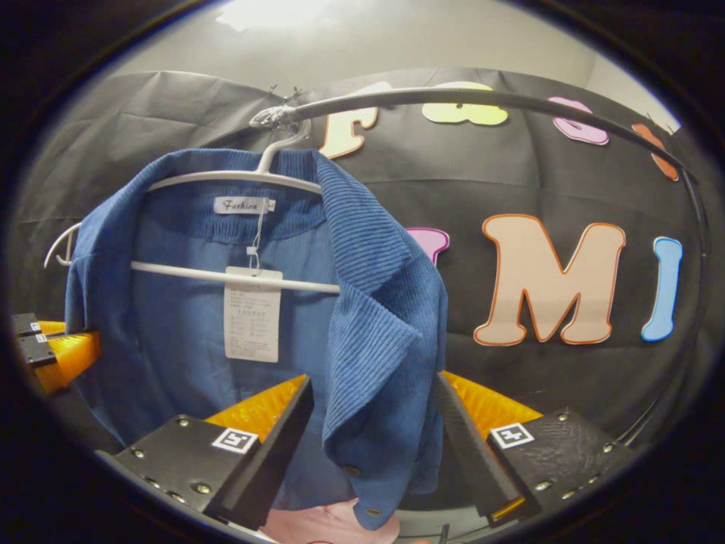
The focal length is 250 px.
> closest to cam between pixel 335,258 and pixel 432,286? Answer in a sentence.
Pixel 335,258 is nearer the lens.
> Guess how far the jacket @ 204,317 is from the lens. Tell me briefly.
16.4 cm.
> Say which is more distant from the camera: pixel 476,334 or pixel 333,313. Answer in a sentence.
Pixel 476,334 is more distant.
